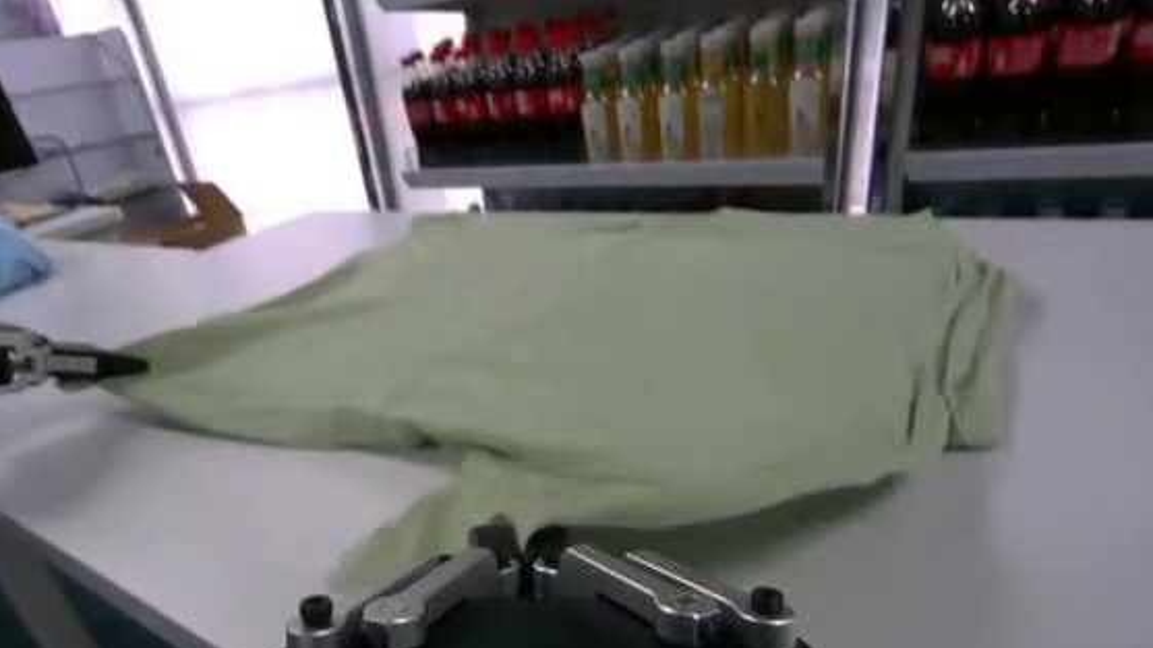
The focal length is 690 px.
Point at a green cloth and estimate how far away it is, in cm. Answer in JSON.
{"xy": [667, 369], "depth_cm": 42.6}
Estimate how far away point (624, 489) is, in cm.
31.7
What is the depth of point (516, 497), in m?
0.326
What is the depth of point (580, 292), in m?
0.551
